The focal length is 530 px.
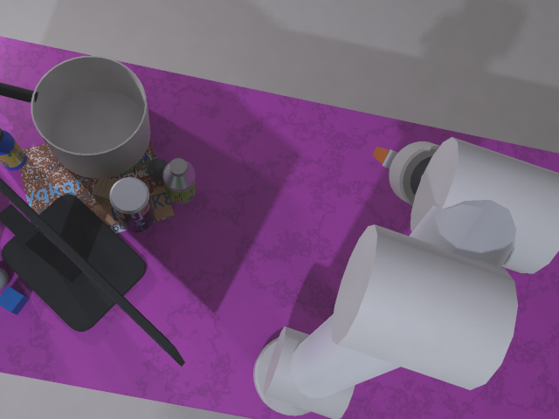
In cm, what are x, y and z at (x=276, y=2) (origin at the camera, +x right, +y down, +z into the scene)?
(-1.4, -87.8, 224.9)

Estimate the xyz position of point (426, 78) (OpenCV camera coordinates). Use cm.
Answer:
(60.9, -54.2, 223.0)

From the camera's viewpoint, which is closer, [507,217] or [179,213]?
[507,217]

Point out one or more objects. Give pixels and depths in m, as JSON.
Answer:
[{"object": "bottle", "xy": [4, 147], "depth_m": 0.912}, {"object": "pot", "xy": [80, 112], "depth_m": 1.042}]

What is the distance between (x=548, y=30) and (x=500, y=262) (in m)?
2.34

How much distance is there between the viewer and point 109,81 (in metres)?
1.03

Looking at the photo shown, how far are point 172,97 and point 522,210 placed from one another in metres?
0.79

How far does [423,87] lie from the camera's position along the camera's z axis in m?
2.21

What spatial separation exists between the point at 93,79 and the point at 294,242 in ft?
1.66

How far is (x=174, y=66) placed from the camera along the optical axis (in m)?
2.08

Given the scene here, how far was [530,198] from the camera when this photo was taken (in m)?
0.47

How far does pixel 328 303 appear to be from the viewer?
1.00 meters

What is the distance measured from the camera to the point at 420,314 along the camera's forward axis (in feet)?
1.27

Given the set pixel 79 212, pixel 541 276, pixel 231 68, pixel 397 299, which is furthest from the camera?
pixel 231 68

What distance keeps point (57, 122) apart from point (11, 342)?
0.42 meters

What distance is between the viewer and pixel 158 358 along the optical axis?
923 mm

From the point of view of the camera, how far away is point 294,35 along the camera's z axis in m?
2.21
